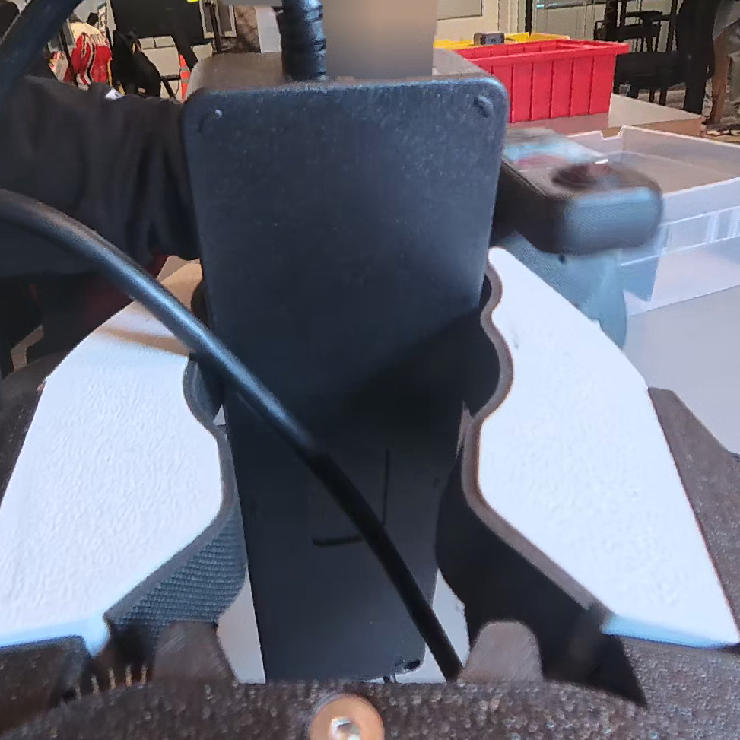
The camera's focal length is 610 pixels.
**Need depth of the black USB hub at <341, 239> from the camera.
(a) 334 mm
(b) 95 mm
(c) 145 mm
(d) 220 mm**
(b) 95 mm

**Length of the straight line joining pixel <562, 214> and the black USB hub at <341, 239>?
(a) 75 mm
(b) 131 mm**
(b) 131 mm

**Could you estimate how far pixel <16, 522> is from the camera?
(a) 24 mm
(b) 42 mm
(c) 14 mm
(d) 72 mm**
(d) 72 mm

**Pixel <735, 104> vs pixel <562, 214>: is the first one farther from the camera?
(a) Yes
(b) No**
(a) Yes

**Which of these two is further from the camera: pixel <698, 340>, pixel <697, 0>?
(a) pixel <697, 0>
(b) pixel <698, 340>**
(a) pixel <697, 0>

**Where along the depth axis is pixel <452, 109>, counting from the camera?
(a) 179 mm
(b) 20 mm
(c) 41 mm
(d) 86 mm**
(d) 86 mm

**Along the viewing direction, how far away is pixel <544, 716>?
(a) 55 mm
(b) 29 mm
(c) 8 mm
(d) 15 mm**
(a) 55 mm

